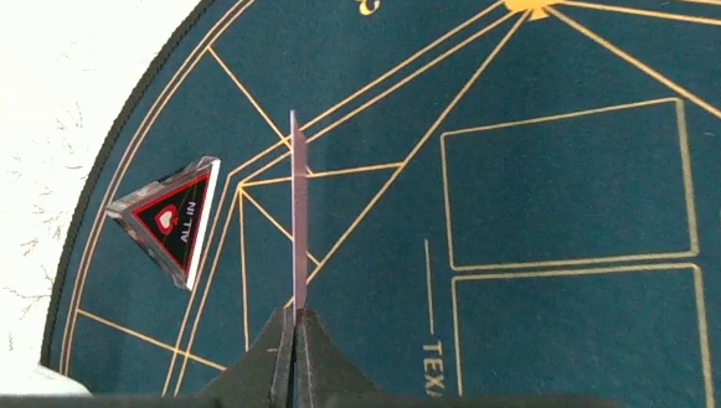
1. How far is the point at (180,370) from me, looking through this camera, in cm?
26.8 centimetres
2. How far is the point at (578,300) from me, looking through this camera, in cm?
21.7 centimetres
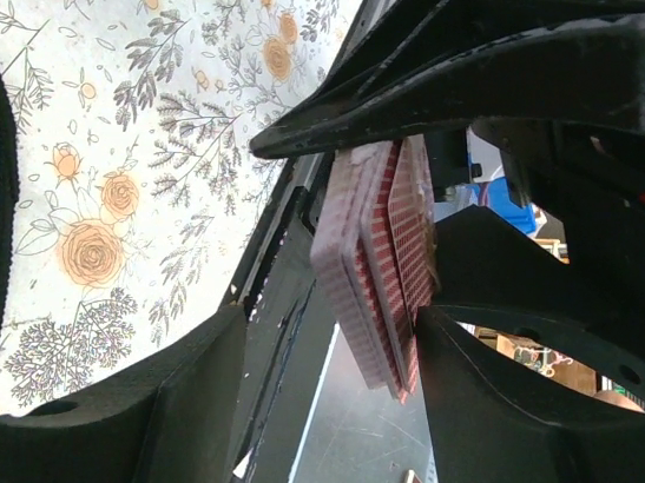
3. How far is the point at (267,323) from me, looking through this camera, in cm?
43.8 centimetres
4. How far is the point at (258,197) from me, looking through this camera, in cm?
44.1 centimetres
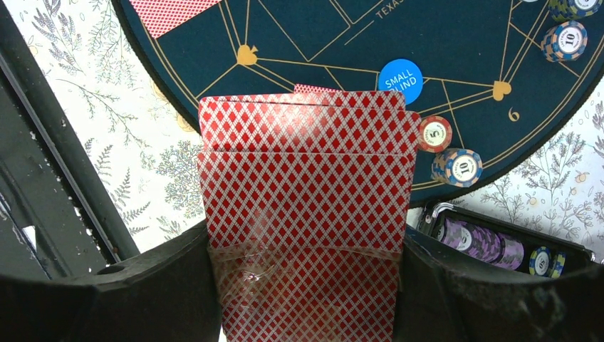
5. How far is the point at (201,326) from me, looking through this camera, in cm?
9.5 centimetres
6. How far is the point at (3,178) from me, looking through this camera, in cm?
32.0 centimetres
